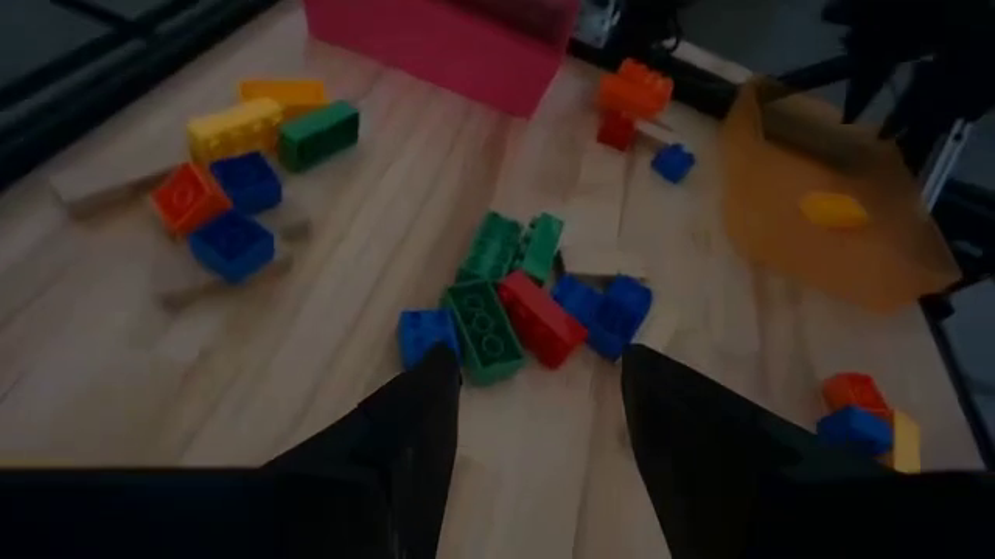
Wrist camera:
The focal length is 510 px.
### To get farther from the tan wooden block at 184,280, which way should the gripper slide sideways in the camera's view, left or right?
right

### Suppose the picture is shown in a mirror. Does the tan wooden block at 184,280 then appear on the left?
no

